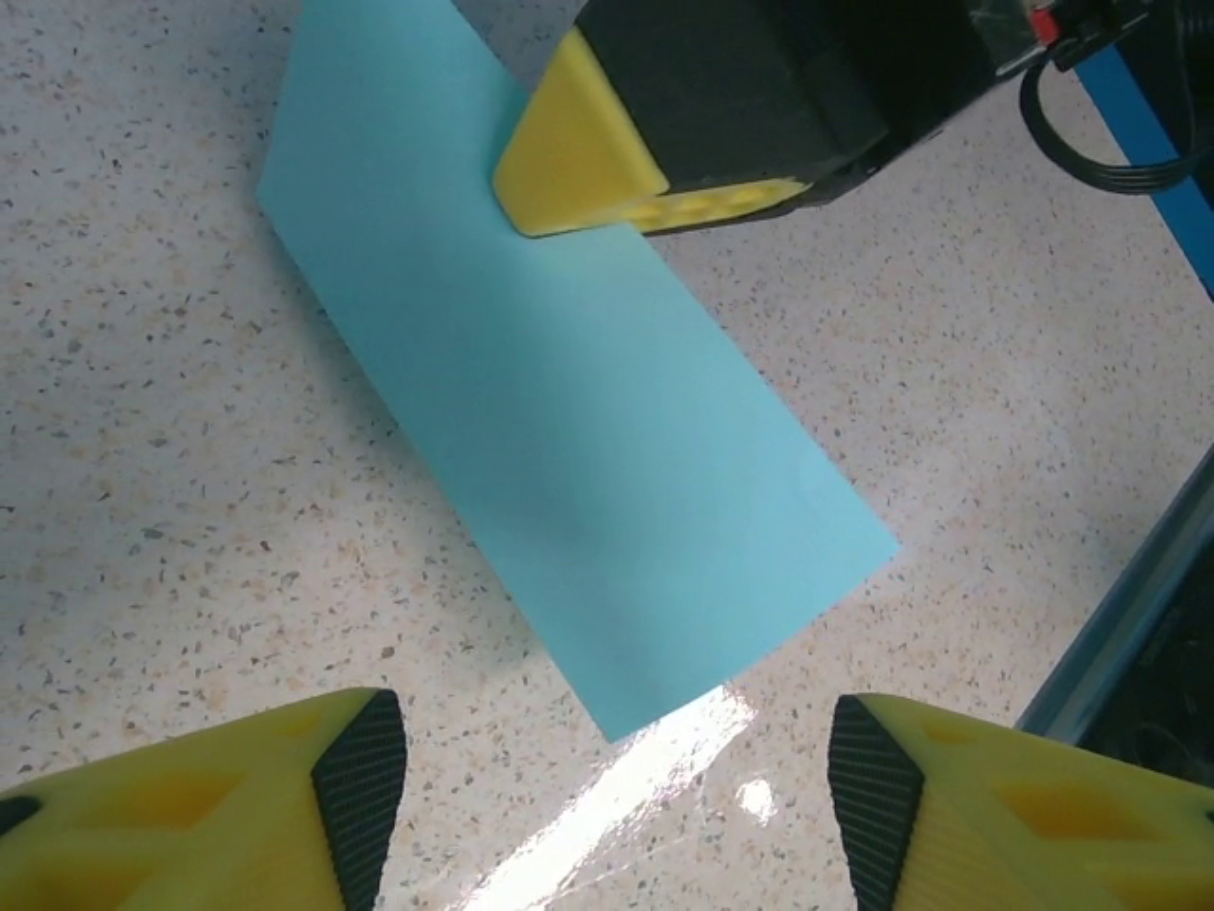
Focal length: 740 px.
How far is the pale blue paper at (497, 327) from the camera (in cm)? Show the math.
Actual size ≈ 18.7 cm
Edge pixels: (289, 71), (763, 653)
Size in pixels = √((763 − 289)² + (653 − 71)²) = 751 px
Distance = focal length × actual size / size in pixels = 740 × 18.7 / 751 = 18.4 cm
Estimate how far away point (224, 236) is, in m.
0.233
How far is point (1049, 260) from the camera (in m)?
0.418
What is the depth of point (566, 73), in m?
0.139
